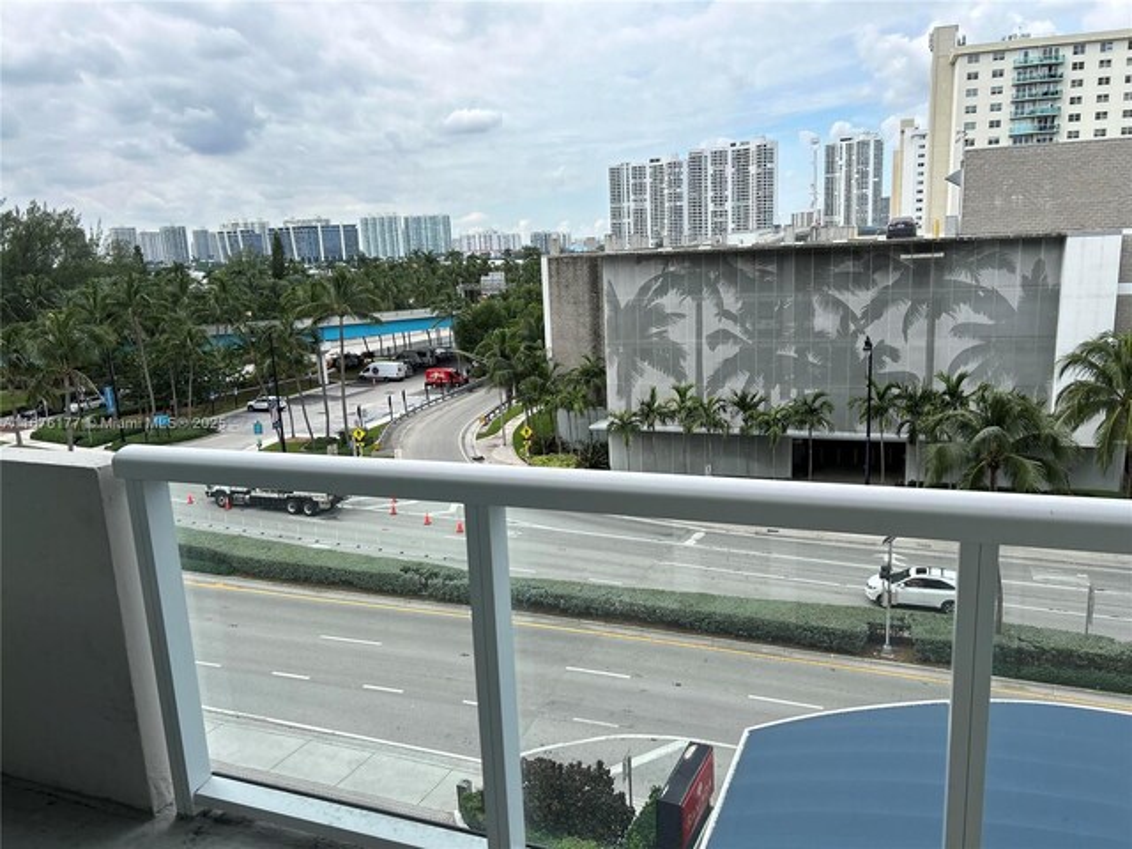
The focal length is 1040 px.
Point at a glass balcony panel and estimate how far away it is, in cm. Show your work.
Position in the image: (333, 650)
Edge pixels: (202, 487), (453, 826)
Span in pixels = √((453 − 202)² + (826 − 487)²) = 422 px
Physical span ≈ 115.4 cm
Depth = focal length × physical span ÷ span in pixels = 1040 × 115.4 ÷ 422 = 284.4 cm
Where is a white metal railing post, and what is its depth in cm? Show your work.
Position in the image: (168, 637)
Edge pixels: (147, 481), (193, 810)
Span in pixels = √((193 − 147)² + (810 − 481)²) = 332 px
Physical span ≈ 96.8 cm
Depth = focal length × physical span ÷ span in pixels = 1040 × 96.8 ÷ 332 = 303.2 cm
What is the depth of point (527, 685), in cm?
263.8
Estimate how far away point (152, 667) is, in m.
3.100
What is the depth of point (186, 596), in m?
3.038
